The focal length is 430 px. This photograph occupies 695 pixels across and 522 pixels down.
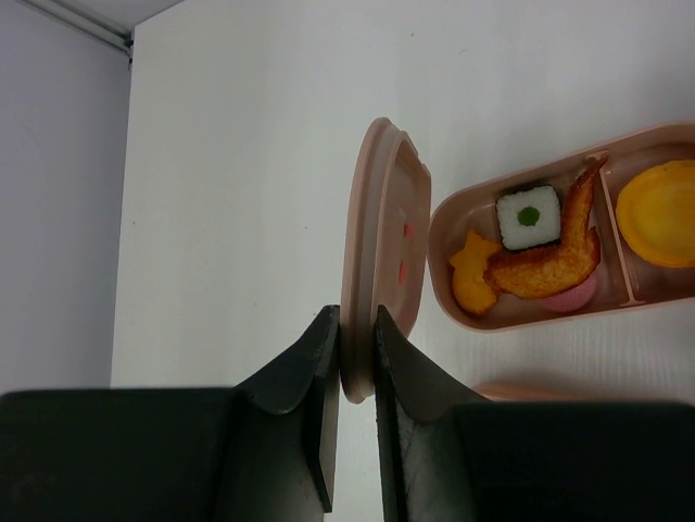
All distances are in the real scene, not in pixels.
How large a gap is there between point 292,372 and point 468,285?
0.24 m

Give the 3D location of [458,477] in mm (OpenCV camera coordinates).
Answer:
(8, 17, 33)

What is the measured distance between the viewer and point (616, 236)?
10.25 inches

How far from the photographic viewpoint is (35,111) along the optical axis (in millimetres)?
566

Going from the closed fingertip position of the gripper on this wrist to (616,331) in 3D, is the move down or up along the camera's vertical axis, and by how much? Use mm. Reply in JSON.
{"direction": "down", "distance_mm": 27}

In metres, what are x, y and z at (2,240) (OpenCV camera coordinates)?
(-0.444, -0.026, 0.532)

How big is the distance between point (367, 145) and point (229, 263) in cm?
37.2

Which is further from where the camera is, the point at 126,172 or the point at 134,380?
the point at 126,172

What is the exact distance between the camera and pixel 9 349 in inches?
21.02

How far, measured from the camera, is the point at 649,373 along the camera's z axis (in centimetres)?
26.6

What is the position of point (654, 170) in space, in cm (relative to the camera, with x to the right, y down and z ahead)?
(18.1, -5.5, 25.2)

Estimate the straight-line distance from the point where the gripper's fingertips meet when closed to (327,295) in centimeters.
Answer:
25.5

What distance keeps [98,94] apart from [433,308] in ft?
2.00

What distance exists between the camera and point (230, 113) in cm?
49.6

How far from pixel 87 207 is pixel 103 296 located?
0.13 metres

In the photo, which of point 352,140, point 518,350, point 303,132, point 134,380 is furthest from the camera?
point 134,380

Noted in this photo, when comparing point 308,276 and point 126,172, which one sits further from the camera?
point 126,172

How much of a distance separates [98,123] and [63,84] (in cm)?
6.3

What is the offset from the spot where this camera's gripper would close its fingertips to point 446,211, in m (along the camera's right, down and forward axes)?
(0.068, -0.056, 0.163)

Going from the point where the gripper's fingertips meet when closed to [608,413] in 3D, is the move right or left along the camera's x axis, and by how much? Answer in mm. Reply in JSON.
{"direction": "right", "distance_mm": 18}

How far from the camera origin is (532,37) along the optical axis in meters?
0.32

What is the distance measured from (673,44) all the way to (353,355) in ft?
1.01

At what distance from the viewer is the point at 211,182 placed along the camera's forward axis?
504 mm

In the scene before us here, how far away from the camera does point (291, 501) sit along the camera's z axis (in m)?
0.06

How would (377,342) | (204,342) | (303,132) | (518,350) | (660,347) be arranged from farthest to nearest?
(204,342) → (303,132) → (518,350) → (660,347) → (377,342)

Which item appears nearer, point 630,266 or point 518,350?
point 630,266

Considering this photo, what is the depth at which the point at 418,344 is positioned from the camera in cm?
35.0
